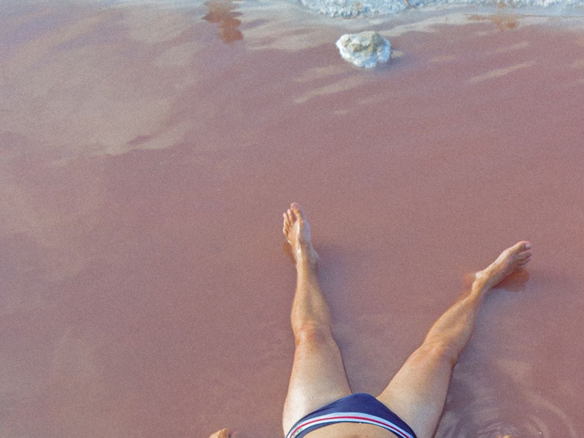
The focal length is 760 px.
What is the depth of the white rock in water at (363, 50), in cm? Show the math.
Edges: (336, 46), (390, 46)
Real size ~ 36.4 cm
Apparent size = 390 - 336 = 54 px
Distance = focal length * real size / apparent size = 760 * 36.4 / 54 = 512.3 cm
